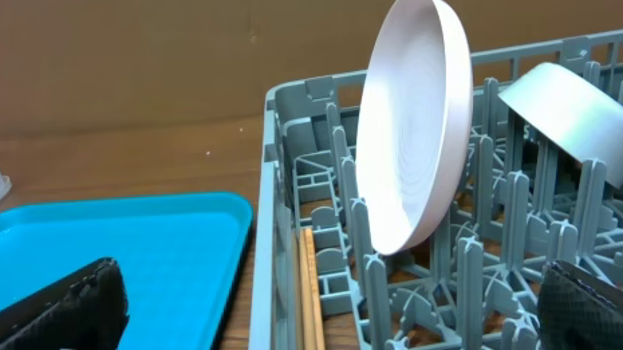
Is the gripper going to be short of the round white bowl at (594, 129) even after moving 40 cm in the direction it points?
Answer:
Nope.
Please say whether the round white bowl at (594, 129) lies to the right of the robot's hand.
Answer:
Yep.
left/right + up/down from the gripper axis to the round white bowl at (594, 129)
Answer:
18.4 cm to the right and 5.9 cm down.
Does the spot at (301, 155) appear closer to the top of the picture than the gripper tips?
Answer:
Yep.
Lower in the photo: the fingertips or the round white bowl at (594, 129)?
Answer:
The fingertips.
